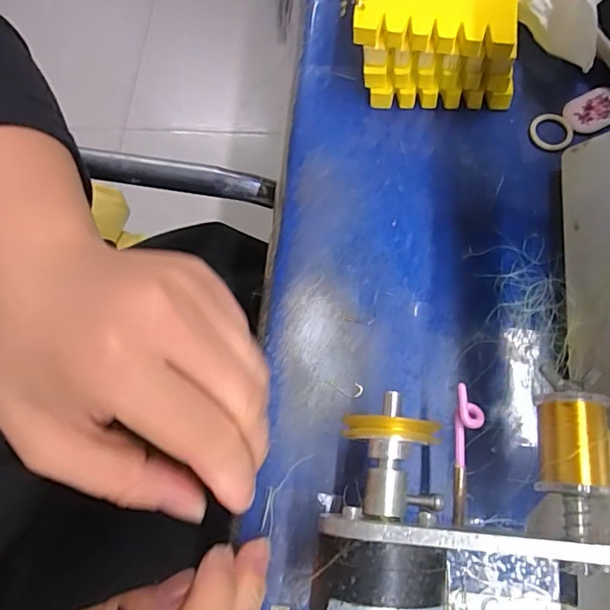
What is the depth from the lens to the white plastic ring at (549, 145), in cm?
28.9
